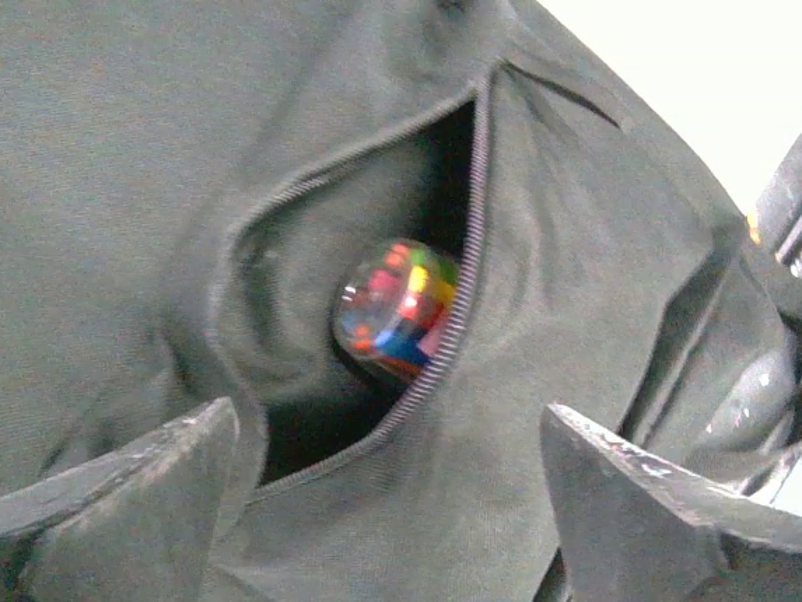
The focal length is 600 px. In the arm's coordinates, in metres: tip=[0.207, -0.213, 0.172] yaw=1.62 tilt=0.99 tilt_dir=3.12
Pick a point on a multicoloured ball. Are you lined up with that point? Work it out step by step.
Multicoloured ball: pixel (398, 310)
Spot straight below the gripper: (360, 415)
Offset right in the image ≈ 0.009 m
Offset up in the image ≈ 0.033 m
Image right, in the arm's axes = (cos(yaw), sin(yaw)) = (cos(1.62), sin(1.62)) = (-0.049, 0.999)
Image up, in the arm's axes = (-sin(yaw), cos(yaw)) = (-0.999, -0.049)
Move = offset right × image right + offset up × image up = 0.009 × (-0.049, 0.999) + 0.033 × (-0.999, -0.049) = (-0.033, 0.007) m
Goal = tip + move = (0.207, -0.213) + (-0.033, 0.007) = (0.174, -0.206) m
Length of the move = √((-0.033)² + 0.007²) = 0.034 m
Lined up (within 0.02 m)? 0.034 ≥ 0.02, so no
